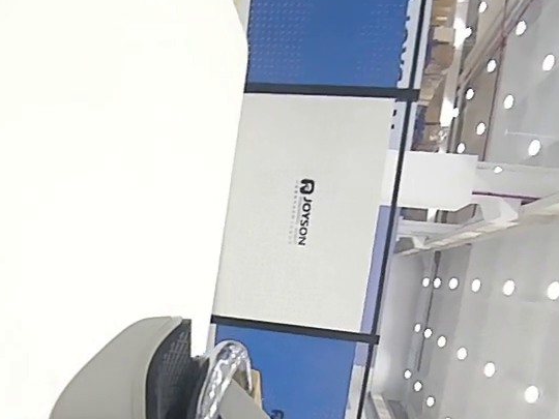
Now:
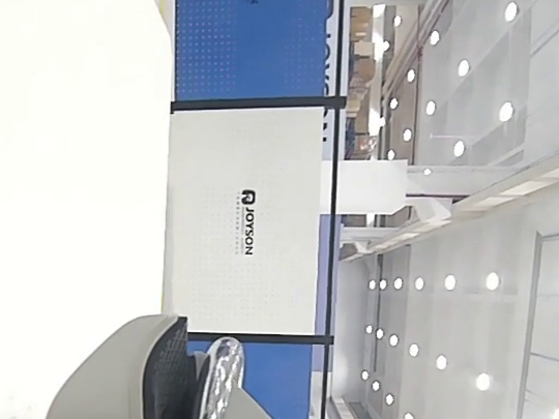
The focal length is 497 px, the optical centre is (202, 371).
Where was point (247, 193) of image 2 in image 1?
[306, 183]
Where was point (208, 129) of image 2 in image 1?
[273, 114]
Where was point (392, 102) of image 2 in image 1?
[469, 93]
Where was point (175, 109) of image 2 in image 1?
[245, 93]
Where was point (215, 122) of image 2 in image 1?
[282, 107]
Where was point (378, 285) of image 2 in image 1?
[432, 283]
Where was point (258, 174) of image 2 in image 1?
[319, 163]
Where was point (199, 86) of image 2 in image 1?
[268, 69]
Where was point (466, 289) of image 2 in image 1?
[525, 296]
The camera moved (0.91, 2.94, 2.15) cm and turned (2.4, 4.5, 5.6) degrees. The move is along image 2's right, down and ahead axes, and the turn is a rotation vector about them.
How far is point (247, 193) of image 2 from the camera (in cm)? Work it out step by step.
Match in image 1: (306, 183)
Lens distortion: small
Without the rotation = (306, 183) rotated by (-2.4, -4.5, -5.6) degrees = (247, 201)
Parallax in y = 201 - 193 = 8 px, too small to triangulate
Depth ≈ 308.0 cm
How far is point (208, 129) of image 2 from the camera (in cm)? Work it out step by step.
Match in image 1: (273, 114)
Lens distortion: small
Without the rotation = (273, 114) rotated by (-2.4, -4.5, -5.6) degrees = (209, 138)
Parallax in y = 138 - 129 = 9 px, too small to triangulate
Depth ≈ 303.9 cm
